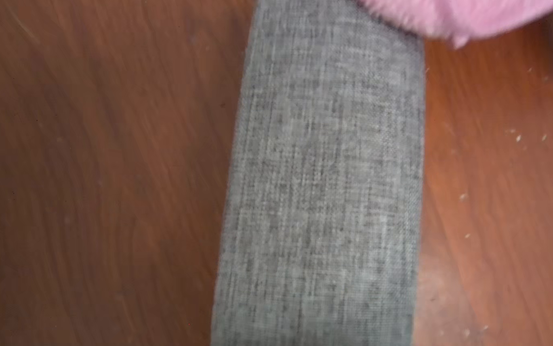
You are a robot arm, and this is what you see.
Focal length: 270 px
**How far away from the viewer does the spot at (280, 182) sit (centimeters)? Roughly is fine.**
7 centimeters

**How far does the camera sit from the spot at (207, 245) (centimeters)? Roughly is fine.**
12 centimeters

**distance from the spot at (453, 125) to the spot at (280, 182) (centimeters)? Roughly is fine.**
10 centimeters

